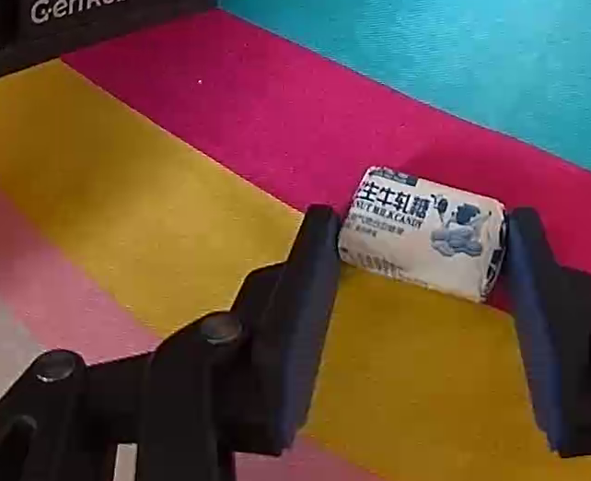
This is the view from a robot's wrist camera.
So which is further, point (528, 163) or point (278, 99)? Point (278, 99) is the more distant one.
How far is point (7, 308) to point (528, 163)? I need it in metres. My estimate is 0.158 metres.
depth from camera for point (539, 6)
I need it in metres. 0.123 metres.
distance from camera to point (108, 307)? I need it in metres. Point (108, 307) sits about 0.154 metres away.
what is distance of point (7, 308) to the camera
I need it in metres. 0.159 metres or so.
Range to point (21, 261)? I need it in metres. I'd say 0.165 metres.
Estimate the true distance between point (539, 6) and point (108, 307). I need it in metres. About 0.141 metres.
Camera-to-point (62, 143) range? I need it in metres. I'd estimate 0.180 metres.
